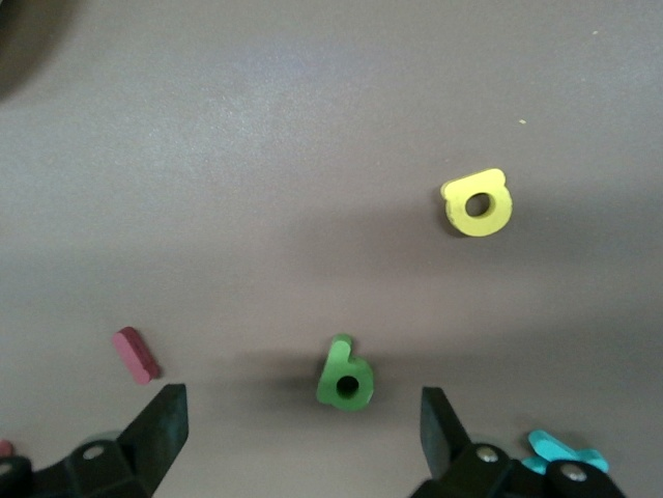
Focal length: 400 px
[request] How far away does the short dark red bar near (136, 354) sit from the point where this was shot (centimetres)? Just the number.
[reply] 19.0
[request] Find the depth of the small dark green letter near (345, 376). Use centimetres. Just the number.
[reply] 18.7
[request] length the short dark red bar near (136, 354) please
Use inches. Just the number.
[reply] 1.1
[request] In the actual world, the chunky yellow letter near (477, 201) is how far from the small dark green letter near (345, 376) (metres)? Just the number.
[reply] 0.098
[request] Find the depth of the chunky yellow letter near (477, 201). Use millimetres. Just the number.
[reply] 167
